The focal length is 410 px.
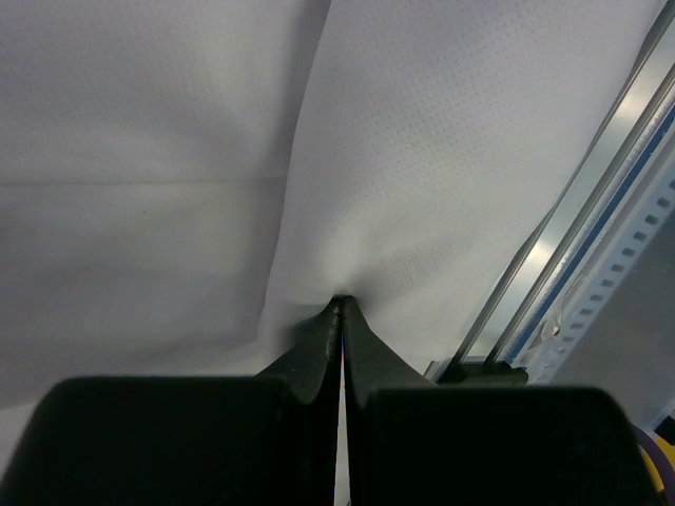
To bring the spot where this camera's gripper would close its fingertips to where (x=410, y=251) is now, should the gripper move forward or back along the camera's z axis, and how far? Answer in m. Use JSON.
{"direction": "back", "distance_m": 0.020}

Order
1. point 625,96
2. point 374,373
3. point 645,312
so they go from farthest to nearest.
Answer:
point 645,312, point 625,96, point 374,373

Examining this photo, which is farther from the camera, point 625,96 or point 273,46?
point 625,96

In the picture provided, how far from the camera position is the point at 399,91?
3.80 inches

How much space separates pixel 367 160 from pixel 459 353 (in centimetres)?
15.2

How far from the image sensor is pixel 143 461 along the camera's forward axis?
0.030 metres

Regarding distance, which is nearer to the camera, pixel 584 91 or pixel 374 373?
pixel 374 373

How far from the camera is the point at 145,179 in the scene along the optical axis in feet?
0.341

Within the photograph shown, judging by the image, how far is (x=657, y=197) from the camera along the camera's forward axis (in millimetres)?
230

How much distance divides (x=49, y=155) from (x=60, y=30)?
26 mm

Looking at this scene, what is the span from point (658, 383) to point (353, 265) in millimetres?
471

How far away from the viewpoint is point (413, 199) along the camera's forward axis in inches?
4.47

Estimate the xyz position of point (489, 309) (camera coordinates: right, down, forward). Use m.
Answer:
(0.076, 0.028, 0.215)

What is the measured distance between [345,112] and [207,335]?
89 millimetres

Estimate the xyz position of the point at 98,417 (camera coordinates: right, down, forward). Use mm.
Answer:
(-19, 13, 32)

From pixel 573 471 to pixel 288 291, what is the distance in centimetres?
10.7

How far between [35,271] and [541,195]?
0.482 feet

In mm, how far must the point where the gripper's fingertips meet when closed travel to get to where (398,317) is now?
25

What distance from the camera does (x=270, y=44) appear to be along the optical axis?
0.101 m

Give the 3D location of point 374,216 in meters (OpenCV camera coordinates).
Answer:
(0.009, -0.011, 0.115)

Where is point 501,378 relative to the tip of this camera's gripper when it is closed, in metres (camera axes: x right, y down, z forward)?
(0.091, 0.051, 0.082)

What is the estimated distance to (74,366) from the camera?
12.5 centimetres

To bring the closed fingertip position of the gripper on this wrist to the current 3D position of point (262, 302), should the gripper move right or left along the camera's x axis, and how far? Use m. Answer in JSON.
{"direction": "left", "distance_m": 0.027}

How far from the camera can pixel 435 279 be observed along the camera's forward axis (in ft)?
0.483

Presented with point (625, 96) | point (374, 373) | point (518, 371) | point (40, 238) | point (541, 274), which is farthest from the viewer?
point (518, 371)

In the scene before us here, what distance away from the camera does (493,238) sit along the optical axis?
0.140 metres
